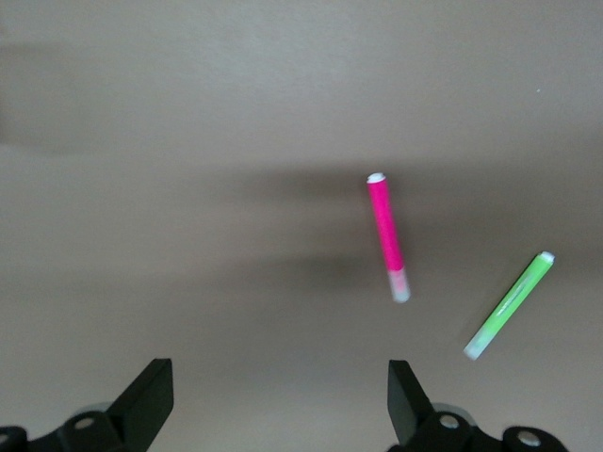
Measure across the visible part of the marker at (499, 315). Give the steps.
Physical size: about 13.8 cm
Edges: (467, 355), (549, 253)
Size in pixels = sqrt((549 - 467)^2 + (355 - 253)^2) = 131 px
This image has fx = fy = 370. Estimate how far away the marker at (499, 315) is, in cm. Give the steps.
Distance = focal length * physical size / size in pixels = 370 * 13.8 / 131 = 39.0 cm
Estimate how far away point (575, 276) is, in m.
0.37
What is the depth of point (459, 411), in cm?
43.2
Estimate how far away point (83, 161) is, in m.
0.33
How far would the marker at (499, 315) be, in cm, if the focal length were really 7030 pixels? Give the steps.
Distance = focal length * physical size / size in pixels = 7030 * 13.8 / 131 = 740.6 cm
